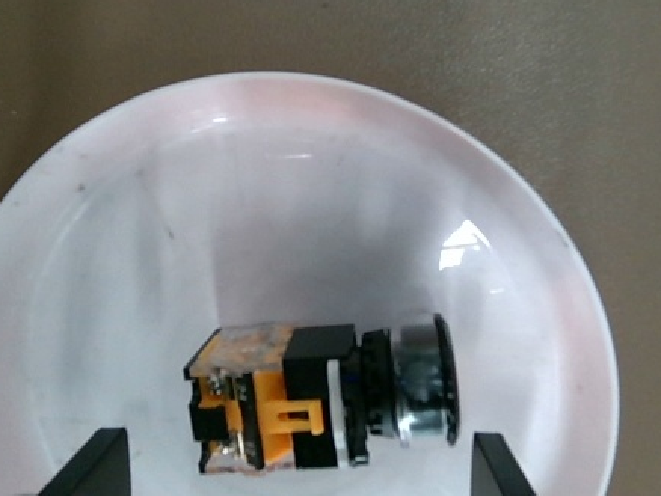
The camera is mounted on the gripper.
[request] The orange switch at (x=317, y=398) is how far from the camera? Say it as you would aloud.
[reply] fourteen centimetres
